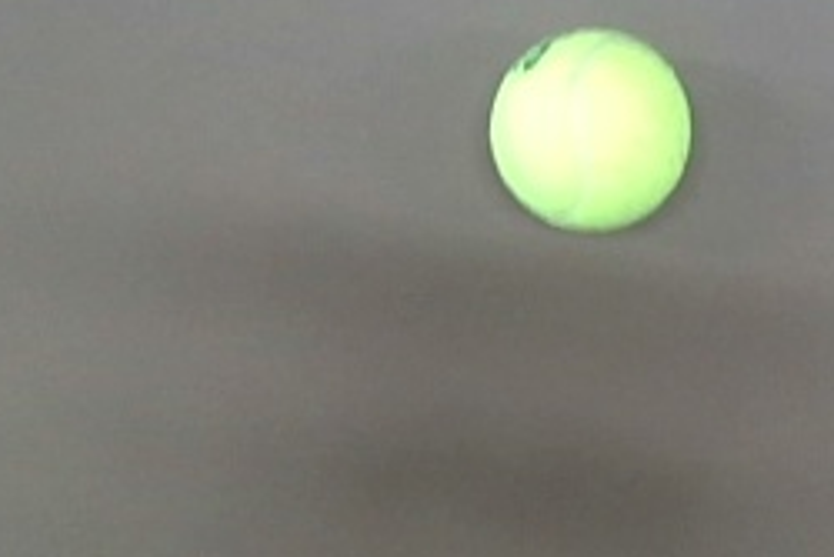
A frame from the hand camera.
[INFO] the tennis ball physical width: 63mm.
